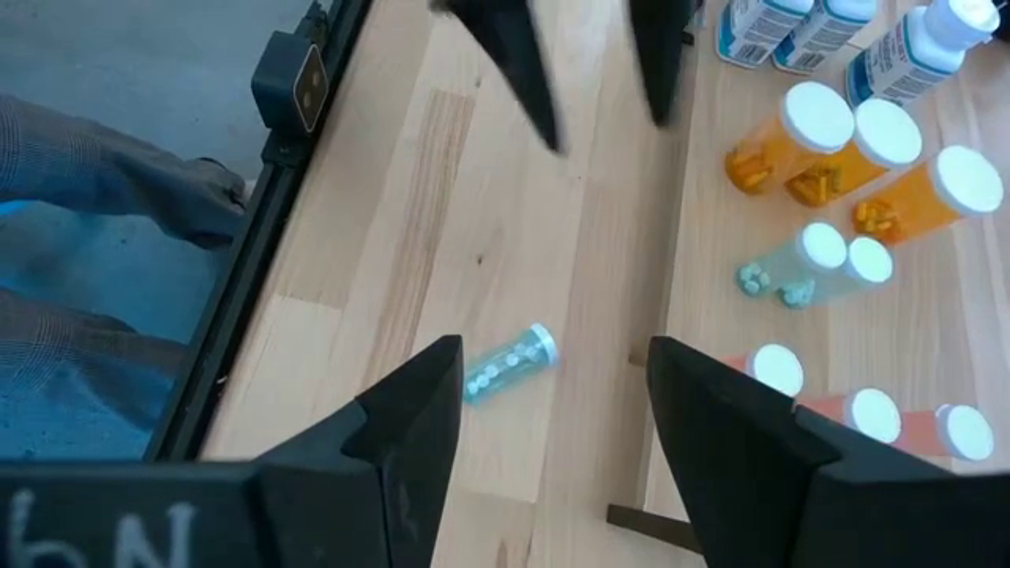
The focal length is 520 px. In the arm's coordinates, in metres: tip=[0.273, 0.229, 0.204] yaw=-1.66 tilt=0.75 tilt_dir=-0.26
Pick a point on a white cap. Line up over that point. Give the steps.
White cap: pixel (818, 123)
Going straight down, the gripper lands at: (459, 448)
Offset right in the picture ~ 0.193 m
Offset up in the picture ~ 0.175 m
Picture right, in the arm's axes = (cos(yaw), sin(yaw)) = (cos(-1.66), sin(-1.66)) = (-0.089, -0.996)
Picture up, in the arm's axes = (-sin(yaw), cos(yaw)) = (0.996, -0.089)
Move = offset right * picture right + offset up * picture up = 0.193 * (-0.089, -0.996) + 0.175 * (0.996, -0.089) = (0.157, -0.208) m
Goal = tip + move = (0.273, 0.229) + (0.157, -0.208) = (0.430, 0.021) m
Length of the move = sqrt(0.157**2 + (-0.208)**2) = 0.261 m
Already lined up (within 0.02 m)? 0.261 >= 0.02, so no
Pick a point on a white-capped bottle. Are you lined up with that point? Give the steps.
White-capped bottle: pixel (751, 26)
Going straight down, the gripper lands at: (459, 448)
Offset right in the picture ~ 0.189 m
Offset up in the picture ~ 0.279 m
Picture right, in the arm's axes = (cos(yaw), sin(yaw)) = (cos(-1.66), sin(-1.66)) = (-0.089, -0.996)
Picture up, in the arm's axes = (-sin(yaw), cos(yaw)) = (0.996, -0.089)
Move = offset right * picture right + offset up * picture up = 0.189 * (-0.089, -0.996) + 0.279 * (0.996, -0.089) = (0.261, -0.213) m
Goal = tip + move = (0.273, 0.229) + (0.261, -0.213) = (0.534, 0.016) m
Length of the move = sqrt(0.261**2 + (-0.213)**2) = 0.337 m
Lined up (within 0.02 m)? 0.337 >= 0.02, so no
